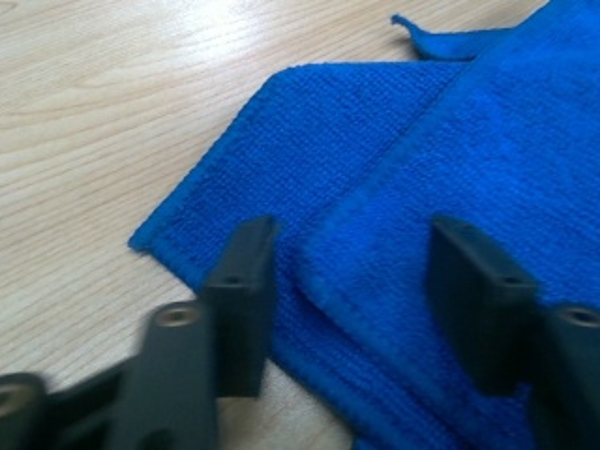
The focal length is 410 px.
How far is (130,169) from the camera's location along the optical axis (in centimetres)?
12.6

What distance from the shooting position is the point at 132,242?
11.4 centimetres

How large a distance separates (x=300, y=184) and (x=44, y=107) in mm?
90

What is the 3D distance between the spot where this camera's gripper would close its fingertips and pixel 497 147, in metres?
0.06

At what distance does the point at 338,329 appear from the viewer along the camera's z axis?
92 millimetres

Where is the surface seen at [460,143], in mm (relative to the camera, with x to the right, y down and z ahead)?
(50, -25, 124)

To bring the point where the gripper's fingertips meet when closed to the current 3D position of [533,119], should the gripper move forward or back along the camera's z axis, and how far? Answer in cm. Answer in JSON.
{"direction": "forward", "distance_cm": 2.1}

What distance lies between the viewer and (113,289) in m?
0.11

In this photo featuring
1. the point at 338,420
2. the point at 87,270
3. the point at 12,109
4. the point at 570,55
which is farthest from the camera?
the point at 570,55

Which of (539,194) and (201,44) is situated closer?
(539,194)

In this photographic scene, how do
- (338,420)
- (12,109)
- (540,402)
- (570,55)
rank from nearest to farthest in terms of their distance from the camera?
1. (540,402)
2. (338,420)
3. (12,109)
4. (570,55)

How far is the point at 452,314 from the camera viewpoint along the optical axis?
0.269 feet

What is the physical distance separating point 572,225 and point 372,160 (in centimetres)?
5.9

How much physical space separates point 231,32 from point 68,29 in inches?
2.34

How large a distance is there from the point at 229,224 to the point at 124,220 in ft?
0.12

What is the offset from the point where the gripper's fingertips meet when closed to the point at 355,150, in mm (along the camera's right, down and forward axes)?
(4, -29, 7)

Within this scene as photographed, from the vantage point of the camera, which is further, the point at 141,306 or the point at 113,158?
the point at 113,158

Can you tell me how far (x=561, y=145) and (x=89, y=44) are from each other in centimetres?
16.7

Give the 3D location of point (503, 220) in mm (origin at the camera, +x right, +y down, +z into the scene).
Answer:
(56, -1, 111)

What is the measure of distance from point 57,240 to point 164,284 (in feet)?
0.11

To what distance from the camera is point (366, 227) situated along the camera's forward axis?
0.338ft

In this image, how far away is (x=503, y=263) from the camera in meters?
0.07

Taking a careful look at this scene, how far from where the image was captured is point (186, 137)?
5.27 inches

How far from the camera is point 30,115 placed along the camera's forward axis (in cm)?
13.1

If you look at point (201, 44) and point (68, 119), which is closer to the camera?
point (68, 119)

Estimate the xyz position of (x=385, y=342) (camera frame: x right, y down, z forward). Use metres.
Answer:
(0.019, 0.026, 0.089)

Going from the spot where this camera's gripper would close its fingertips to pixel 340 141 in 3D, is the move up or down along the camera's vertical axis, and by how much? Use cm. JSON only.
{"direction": "up", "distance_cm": 3.2}
